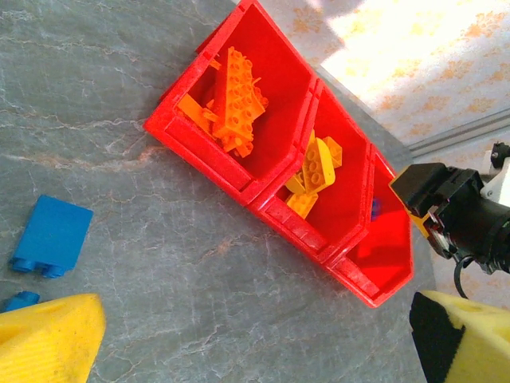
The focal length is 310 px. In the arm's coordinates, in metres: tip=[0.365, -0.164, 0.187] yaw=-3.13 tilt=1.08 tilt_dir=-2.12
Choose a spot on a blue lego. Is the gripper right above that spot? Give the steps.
Blue lego: pixel (52, 241)
Going straight down, the gripper lands at: (76, 317)
Gap right in the image ≈ -0.031 m
Gap up in the image ≈ 0.041 m
Image right, in the arm's axes = (cos(yaw), sin(yaw)) = (cos(-3.13), sin(-3.13)) = (-1.000, -0.012)
Image up, in the arm's axes = (-sin(yaw), cos(yaw)) = (0.012, -1.000)
Move = gap right × image right + gap up × image up = -0.031 × (-1.000, -0.012) + 0.041 × (0.012, -1.000) = (0.031, -0.041) m
New position = tip + move = (0.365, -0.164) + (0.031, -0.041) = (0.396, -0.205) m
Length of the move = √(0.031² + (-0.041)²) = 0.051 m
Lined up (within 0.02 m)? 0.051 ≥ 0.02, so no
